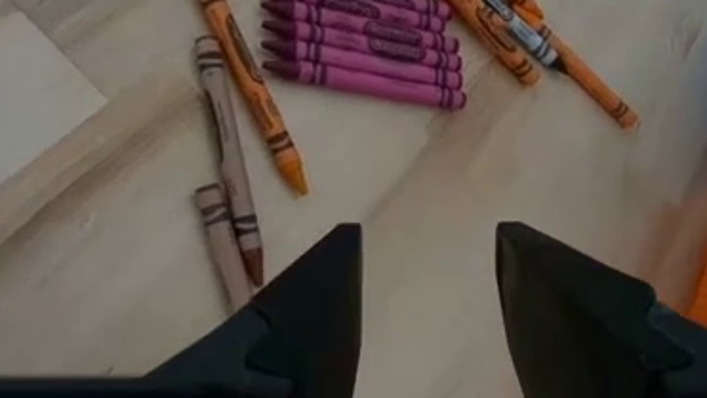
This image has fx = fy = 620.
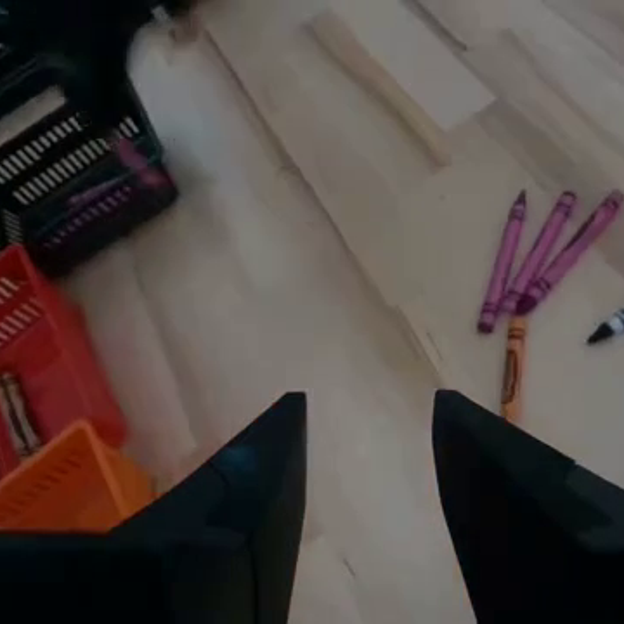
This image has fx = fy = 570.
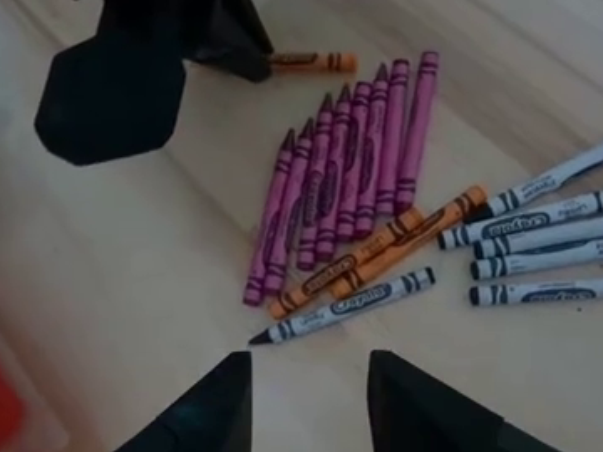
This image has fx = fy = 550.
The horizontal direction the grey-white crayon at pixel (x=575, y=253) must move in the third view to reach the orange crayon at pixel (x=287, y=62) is left.
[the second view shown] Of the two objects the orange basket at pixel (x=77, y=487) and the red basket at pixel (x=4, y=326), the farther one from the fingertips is the red basket.
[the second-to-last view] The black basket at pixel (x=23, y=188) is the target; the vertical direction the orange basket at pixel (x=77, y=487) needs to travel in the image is up.
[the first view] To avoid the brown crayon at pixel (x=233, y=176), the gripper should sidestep right.
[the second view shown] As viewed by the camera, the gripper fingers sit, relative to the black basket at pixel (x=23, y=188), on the right.
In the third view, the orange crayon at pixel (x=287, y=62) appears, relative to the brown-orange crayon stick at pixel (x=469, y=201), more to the left.
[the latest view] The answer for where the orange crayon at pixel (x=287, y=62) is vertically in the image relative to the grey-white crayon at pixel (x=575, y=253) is up.
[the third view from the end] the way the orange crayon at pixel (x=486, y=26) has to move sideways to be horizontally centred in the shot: left.
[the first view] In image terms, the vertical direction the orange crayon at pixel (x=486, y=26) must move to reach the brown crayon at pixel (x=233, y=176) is down.
